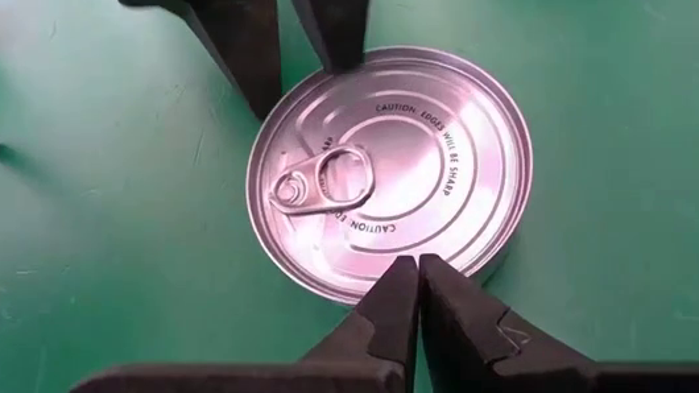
depth to point (x=586, y=77) = 15.0 cm
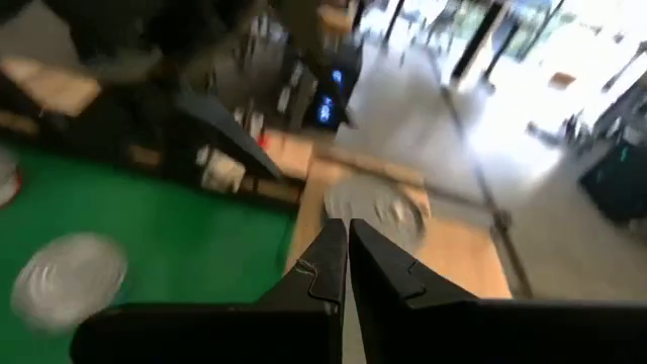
depth to point (x=584, y=84) = 365.6 cm
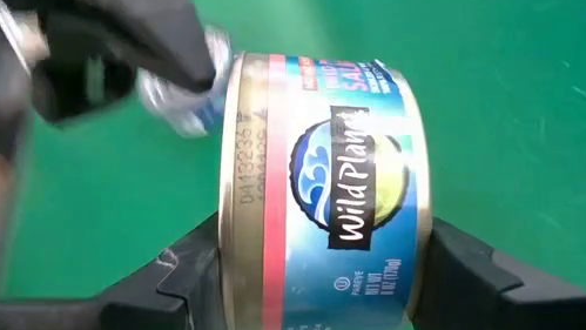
depth to point (x=544, y=244) = 18.8 cm
